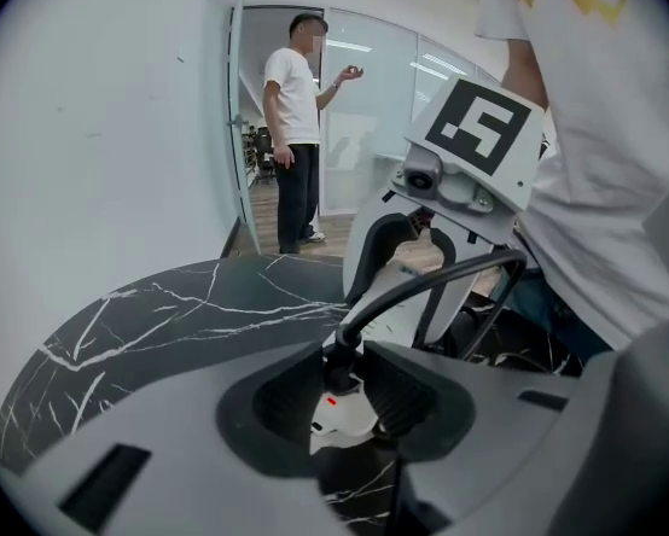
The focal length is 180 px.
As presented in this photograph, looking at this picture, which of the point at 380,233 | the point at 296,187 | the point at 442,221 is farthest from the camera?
the point at 296,187

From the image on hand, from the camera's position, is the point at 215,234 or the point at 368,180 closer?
the point at 215,234

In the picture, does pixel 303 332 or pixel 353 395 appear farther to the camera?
pixel 303 332

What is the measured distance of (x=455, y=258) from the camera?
10.8 centimetres

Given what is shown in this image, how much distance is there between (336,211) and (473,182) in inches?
86.23

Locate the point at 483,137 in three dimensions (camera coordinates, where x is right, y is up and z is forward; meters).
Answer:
(0.083, 0.072, 0.069)

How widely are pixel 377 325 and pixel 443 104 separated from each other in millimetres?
158

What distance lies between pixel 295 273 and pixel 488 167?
213 mm

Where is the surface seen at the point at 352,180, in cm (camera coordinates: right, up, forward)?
(20.4, 103.2, 199.2)

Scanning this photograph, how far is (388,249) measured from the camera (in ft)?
0.558

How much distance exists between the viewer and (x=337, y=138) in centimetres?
165.5

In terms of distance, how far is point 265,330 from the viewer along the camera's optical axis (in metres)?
0.159

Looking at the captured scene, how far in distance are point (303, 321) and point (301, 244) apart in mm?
1540

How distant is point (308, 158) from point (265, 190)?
2531mm

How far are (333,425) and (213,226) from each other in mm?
1455

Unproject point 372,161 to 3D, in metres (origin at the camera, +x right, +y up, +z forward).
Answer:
(0.446, 1.256, 1.905)

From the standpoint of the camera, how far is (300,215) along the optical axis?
4.045 feet

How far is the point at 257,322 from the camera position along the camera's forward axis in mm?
165

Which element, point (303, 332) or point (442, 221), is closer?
point (442, 221)

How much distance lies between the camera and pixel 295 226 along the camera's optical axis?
1.270 m

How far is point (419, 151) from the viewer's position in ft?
0.311

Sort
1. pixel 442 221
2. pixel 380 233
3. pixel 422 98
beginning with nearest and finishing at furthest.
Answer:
pixel 442 221 < pixel 380 233 < pixel 422 98

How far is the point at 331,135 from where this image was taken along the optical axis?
162.2 centimetres
